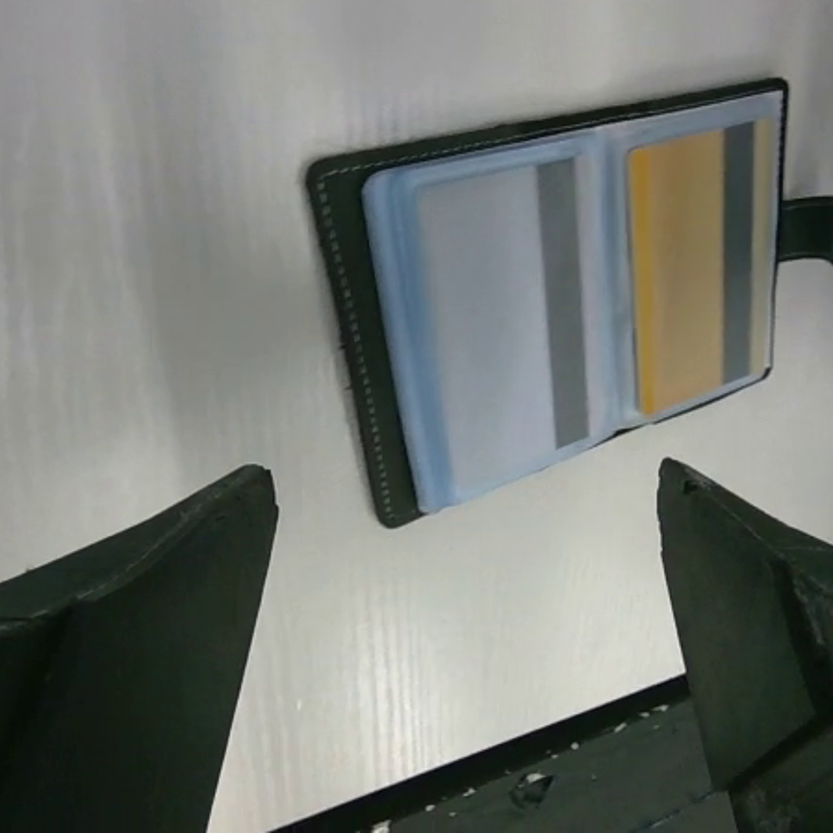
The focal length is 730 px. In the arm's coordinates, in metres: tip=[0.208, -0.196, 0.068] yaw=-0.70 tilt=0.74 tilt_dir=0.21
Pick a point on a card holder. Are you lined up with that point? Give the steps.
Card holder: at (553, 284)
Where the gripper would land if lowered straight down: (371, 410)
Gap right in the picture ≈ 0.055 m
Gap up in the picture ≈ 0.029 m
Picture right, in the arm's axes = (cos(yaw), sin(yaw)) = (cos(-0.70), sin(-0.70)) = (0.765, -0.644)
Picture up, in the arm's axes = (-sin(yaw), cos(yaw)) = (0.644, 0.765)
Move = gap right · picture right + gap up · picture up = 0.055 · (0.765, -0.644) + 0.029 · (0.644, 0.765) = (0.061, -0.013) m
Target = tip + move = (0.208, -0.196) + (0.061, -0.013) = (0.269, -0.209) m
Distance to move = √(0.061² + (-0.013)²) = 0.062 m
Lined up (within 0.02 m)? 0.062 ≥ 0.02, so no
